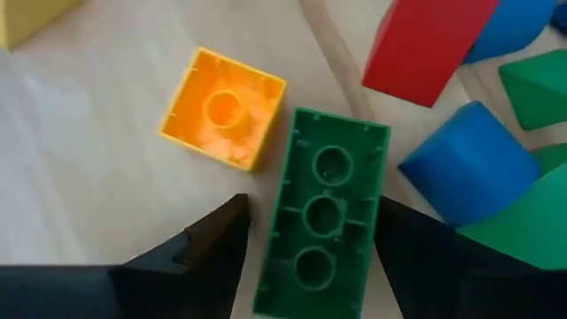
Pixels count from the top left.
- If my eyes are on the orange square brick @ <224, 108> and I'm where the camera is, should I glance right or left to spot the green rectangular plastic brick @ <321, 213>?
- right
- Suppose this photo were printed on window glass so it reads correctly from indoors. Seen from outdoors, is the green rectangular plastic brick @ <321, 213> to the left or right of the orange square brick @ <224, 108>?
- left
